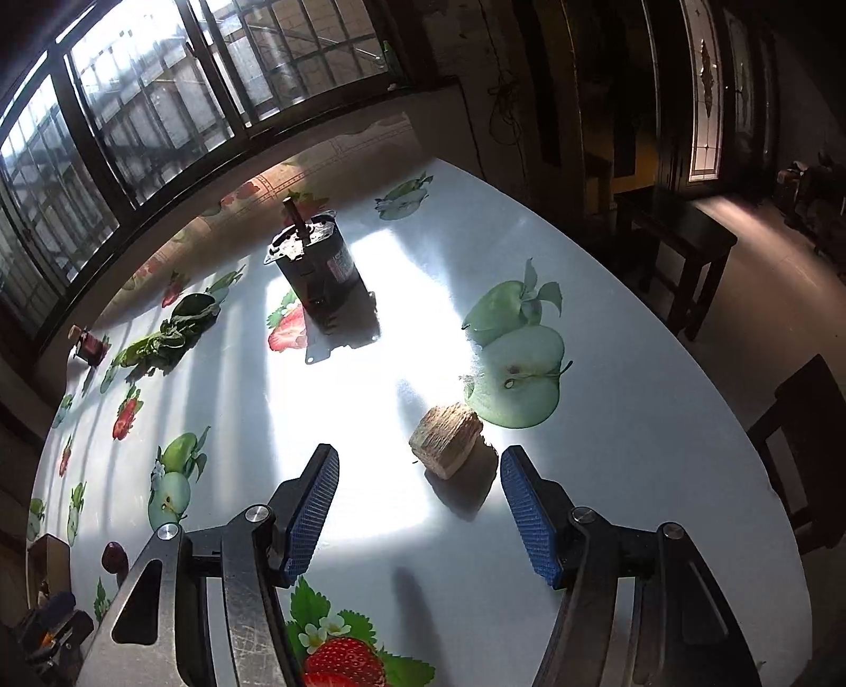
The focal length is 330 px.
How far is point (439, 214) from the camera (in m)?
0.28
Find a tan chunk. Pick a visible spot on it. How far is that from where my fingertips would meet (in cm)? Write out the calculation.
Where the fingertips would meet: pixel (420, 454), depth ≈ 12.9 cm
Tan chunk: pixel (447, 439), depth ≈ 13.3 cm
Forward = object depth - fingertip depth = 13.3 - 12.9 = 0.4 cm
Right of the fingertips ≈ 1.1 cm
Down from the fingertips ≈ -0.5 cm
Total distance = sqrt(forward^2 + right^2 + down^2) = sqrt(0.4^2 + 1.1^2 + (-0.5)^2) = 1.3 cm
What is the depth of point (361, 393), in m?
0.19
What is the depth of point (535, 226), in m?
0.18
